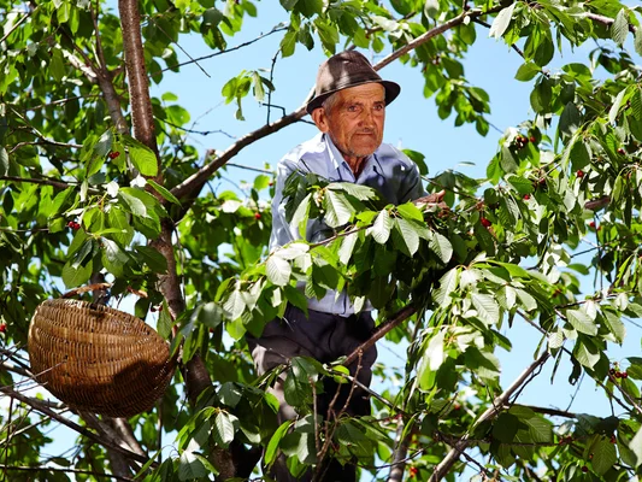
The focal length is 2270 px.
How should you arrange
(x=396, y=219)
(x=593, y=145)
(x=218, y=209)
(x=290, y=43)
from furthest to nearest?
(x=218, y=209) > (x=290, y=43) > (x=593, y=145) > (x=396, y=219)

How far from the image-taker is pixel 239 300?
643 cm

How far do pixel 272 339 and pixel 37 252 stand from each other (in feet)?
14.8

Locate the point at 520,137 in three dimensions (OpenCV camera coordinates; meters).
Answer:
(0.84, -0.43, 9.53)

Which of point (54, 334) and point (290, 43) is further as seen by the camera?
point (290, 43)

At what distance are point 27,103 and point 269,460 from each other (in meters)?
7.43

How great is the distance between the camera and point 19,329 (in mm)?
9971

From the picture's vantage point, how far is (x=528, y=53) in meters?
8.14

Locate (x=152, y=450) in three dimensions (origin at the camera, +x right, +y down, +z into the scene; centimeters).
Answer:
(-93, 115, 1252)

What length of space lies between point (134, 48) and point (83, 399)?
7.17 feet

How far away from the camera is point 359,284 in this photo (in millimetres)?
7380

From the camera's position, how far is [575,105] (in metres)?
8.32

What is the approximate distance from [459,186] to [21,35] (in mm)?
3133

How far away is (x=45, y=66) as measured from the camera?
12025mm

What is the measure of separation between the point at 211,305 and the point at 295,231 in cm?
145

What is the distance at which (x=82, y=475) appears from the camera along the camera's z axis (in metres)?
13.8

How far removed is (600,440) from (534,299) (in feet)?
2.87

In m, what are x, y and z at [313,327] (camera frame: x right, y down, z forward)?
(-0.03, 0.31, 8.25)

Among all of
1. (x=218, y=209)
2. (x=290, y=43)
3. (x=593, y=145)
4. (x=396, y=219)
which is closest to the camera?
(x=396, y=219)

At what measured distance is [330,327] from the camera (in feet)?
27.3

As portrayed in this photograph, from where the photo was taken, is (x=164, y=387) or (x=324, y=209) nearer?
(x=324, y=209)

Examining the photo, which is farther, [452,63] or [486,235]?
[452,63]

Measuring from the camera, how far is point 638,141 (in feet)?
27.1
